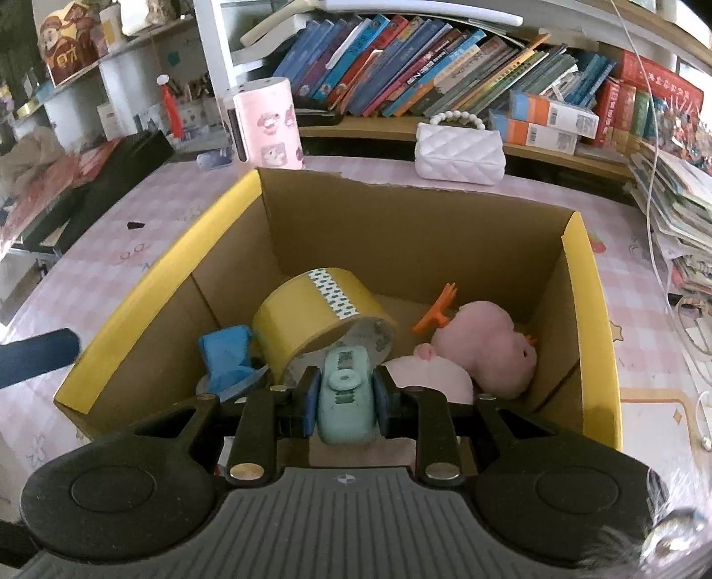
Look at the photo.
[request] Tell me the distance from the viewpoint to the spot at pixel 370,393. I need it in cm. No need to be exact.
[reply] 12
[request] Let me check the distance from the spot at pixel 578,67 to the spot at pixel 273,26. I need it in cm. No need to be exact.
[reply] 51
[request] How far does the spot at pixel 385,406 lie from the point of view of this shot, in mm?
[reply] 97
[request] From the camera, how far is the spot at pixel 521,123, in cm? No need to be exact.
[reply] 40
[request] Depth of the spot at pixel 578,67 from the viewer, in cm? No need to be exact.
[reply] 34
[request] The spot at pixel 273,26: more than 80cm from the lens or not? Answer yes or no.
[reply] no
